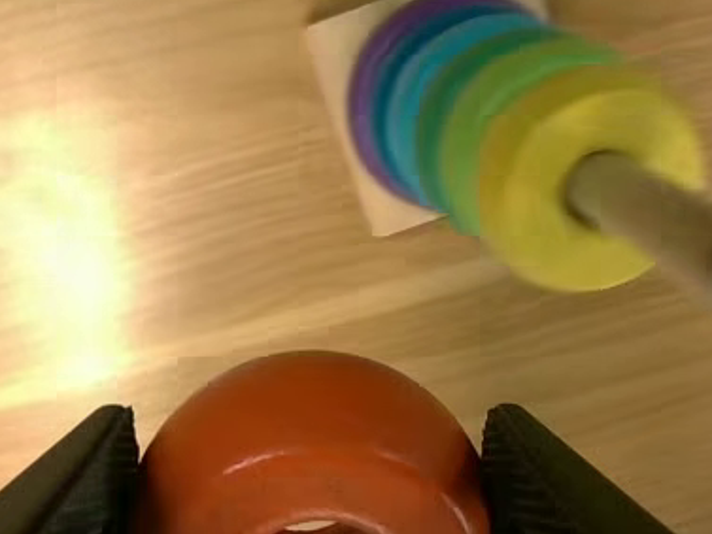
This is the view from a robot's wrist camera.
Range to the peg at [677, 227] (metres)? 0.128 metres
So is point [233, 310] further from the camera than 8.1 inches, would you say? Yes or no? Yes
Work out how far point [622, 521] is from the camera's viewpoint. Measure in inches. 2.7 inches
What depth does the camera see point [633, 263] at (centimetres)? 16.6 centimetres
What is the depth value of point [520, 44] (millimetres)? 181 millimetres
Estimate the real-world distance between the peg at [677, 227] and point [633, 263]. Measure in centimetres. 3.9 centimetres
